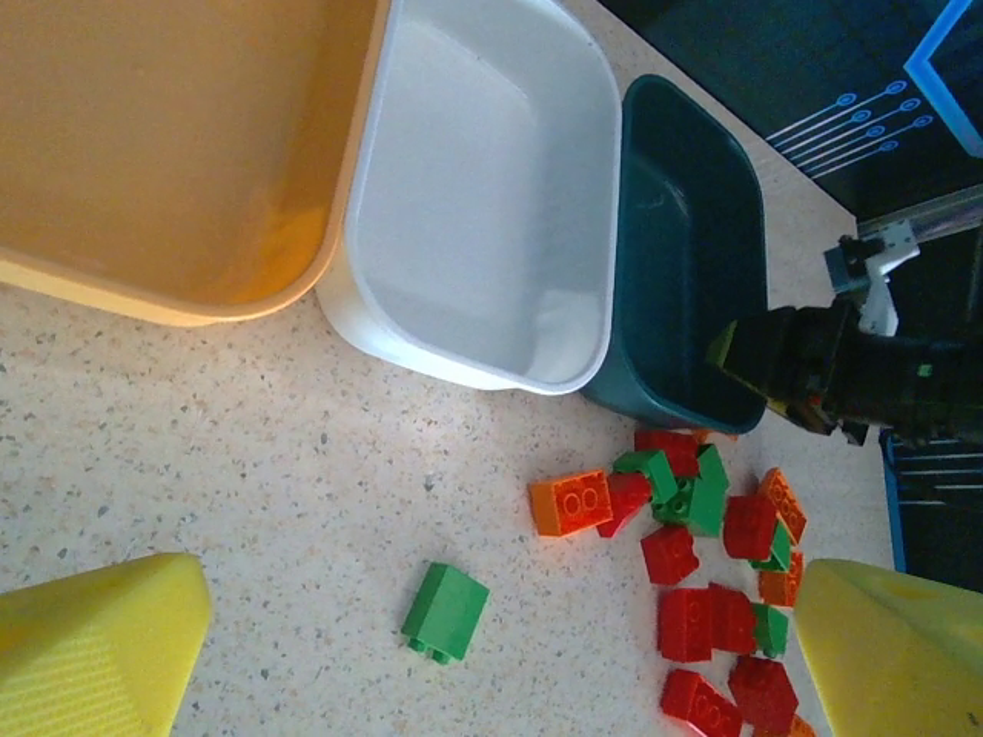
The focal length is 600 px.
Q1. Which of the orange brick at [572, 505] or the green brick at [441, 621] survives longer if the picture is cropped upward from its bottom?
A1. The orange brick

Q2. For the orange brick at [572, 505] to stay on its side of the gripper but get farther away, must it move left or right in the camera's view?
A2. Right

Q3. Could a small leftward step, from the camera's view, help line the gripper up with the orange brick at [572, 505]?
A3. No

